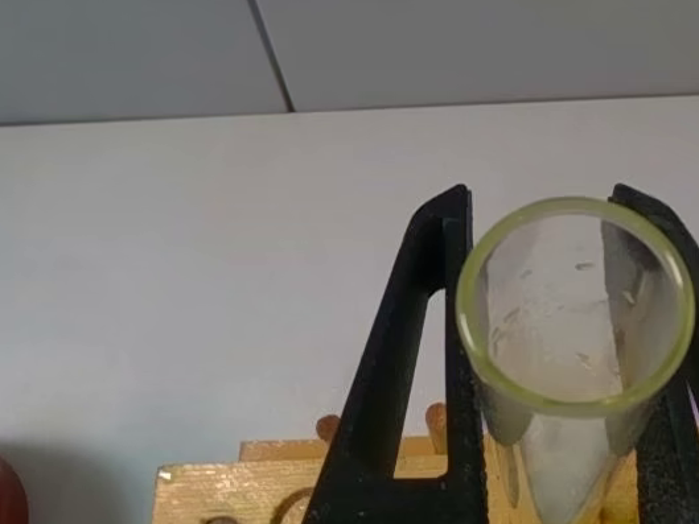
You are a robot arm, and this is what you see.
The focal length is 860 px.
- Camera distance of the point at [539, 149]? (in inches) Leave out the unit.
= 14.6
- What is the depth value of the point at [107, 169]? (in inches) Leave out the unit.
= 16.2
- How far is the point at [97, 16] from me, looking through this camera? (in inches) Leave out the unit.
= 14.0
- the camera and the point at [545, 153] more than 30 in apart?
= No.
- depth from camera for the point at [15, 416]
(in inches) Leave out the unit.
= 14.0
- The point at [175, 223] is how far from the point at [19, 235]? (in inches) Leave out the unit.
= 2.8
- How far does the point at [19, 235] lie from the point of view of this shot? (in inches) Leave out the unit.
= 15.8
